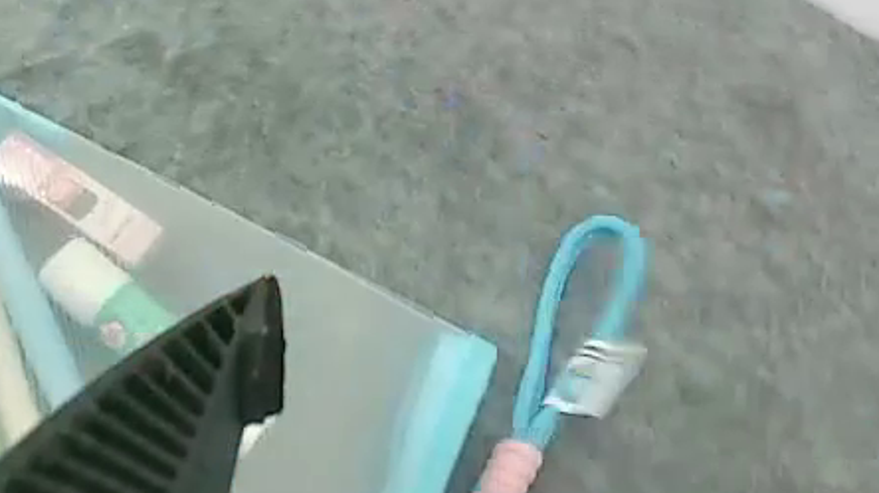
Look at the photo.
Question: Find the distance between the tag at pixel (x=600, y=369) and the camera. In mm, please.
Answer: The distance from the camera to the tag at pixel (x=600, y=369) is 304 mm.

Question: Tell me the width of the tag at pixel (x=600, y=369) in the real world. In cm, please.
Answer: The tag at pixel (x=600, y=369) is roughly 2.0 cm across.

